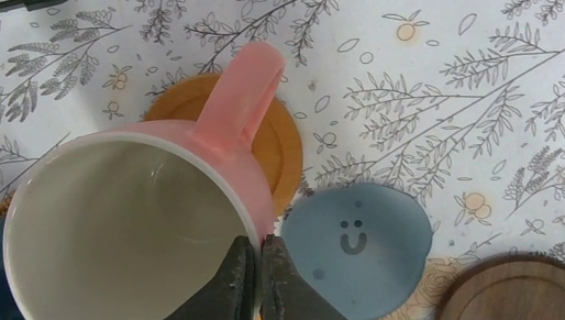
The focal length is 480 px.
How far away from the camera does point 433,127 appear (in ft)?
0.828

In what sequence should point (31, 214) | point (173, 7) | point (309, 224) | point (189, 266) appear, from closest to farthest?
point (31, 214), point (189, 266), point (173, 7), point (309, 224)

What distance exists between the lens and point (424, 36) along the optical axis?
0.797 ft

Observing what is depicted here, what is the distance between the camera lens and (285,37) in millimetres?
247

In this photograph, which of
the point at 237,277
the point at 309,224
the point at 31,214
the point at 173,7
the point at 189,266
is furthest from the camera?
the point at 309,224

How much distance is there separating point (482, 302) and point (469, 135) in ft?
0.310

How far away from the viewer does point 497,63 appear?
0.244 metres

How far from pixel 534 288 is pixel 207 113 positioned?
217mm

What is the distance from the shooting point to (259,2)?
244mm

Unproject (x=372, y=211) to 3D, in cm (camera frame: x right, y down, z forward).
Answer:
(4.9, 2.9, 26.3)

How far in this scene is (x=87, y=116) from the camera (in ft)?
0.857

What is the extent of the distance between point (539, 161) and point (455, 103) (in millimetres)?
54

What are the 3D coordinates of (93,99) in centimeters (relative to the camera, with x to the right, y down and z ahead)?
(-10.4, -3.3, 25.9)

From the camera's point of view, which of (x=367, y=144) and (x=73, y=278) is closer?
(x=73, y=278)

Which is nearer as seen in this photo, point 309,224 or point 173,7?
point 173,7

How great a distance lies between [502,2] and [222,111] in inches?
6.58

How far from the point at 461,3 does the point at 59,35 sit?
20.7 cm

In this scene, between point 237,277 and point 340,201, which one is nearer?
point 237,277

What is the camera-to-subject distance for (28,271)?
0.479 feet

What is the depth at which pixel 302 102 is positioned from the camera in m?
0.253

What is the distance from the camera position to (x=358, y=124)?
0.834 feet

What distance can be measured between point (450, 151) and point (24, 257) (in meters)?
0.205

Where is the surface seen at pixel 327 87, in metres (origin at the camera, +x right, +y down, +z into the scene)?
(0.023, -0.037, 0.251)
